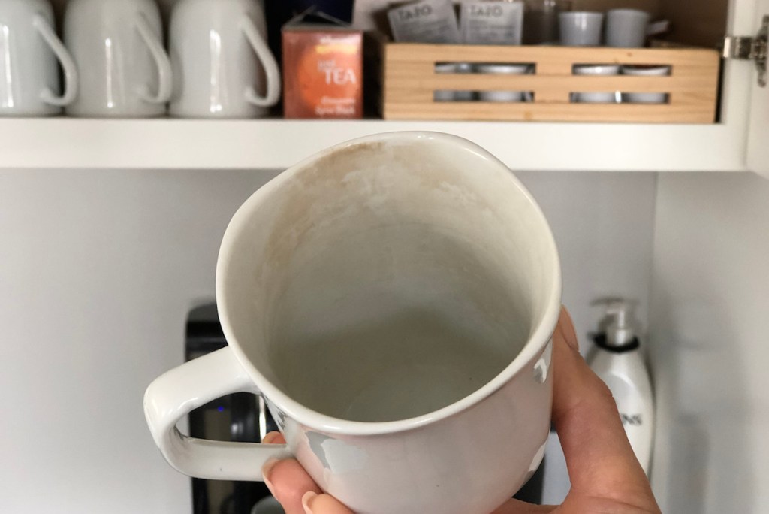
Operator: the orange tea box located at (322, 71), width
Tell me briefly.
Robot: Roughly 0.080m.
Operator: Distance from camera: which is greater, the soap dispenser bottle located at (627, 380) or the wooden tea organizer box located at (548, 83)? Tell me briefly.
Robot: Farther: the soap dispenser bottle
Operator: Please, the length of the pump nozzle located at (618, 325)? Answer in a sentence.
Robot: I'd put the pump nozzle located at (618, 325) at 0.050m.
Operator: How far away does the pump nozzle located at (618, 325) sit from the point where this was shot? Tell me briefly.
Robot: About 1.159m.
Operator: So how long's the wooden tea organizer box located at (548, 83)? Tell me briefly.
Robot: Roughly 0.286m at its longest.
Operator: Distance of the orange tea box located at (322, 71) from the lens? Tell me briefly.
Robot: Approximately 0.894m.
